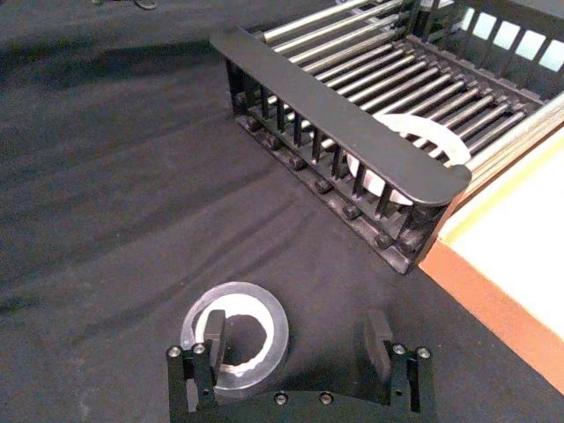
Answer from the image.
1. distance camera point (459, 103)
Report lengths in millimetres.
331 millimetres.
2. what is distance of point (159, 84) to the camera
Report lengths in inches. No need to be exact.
15 inches.
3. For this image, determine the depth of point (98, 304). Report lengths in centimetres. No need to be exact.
23 centimetres.
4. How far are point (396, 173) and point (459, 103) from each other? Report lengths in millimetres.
216 millimetres.
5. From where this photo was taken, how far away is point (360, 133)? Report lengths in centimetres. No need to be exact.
19 centimetres.
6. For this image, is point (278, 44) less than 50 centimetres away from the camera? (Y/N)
Y.
